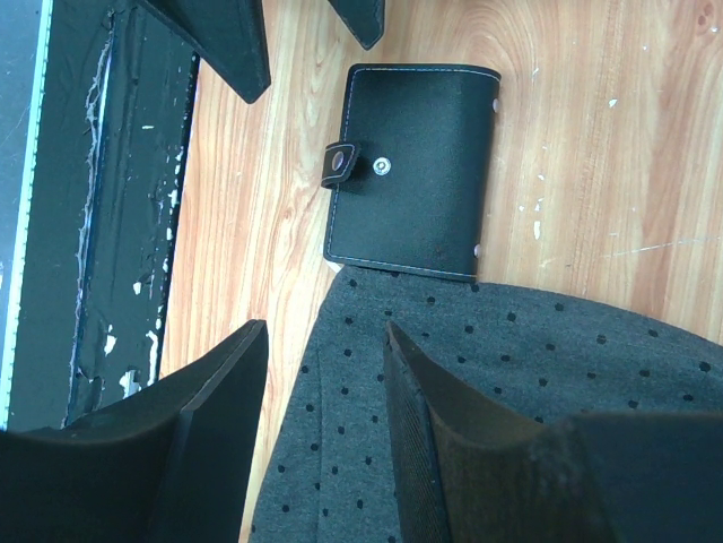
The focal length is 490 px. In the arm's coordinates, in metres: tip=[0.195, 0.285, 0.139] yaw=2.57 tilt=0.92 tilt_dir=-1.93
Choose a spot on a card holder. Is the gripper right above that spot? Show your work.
Card holder: at (409, 158)
Where the gripper would land: (382, 311)
Offset right in the picture: about 0.015 m
Offset up in the picture: about 0.077 m
Picture right, in the arm's axes = (cos(yaw), sin(yaw)) = (cos(2.57), sin(2.57)) = (-0.841, 0.541)
Picture up, in the arm's axes = (-sin(yaw), cos(yaw)) = (-0.541, -0.841)
Move = offset right * picture right + offset up * picture up = 0.015 * (-0.841, 0.541) + 0.077 * (-0.541, -0.841) = (-0.054, -0.057) m
New position = tip + move = (0.195, 0.285) + (-0.054, -0.057) = (0.141, 0.228) m
Length of the move = sqrt((-0.054)^2 + (-0.057)^2) = 0.079 m
Lined up (within 0.02 m)? 0.079 >= 0.02, so no
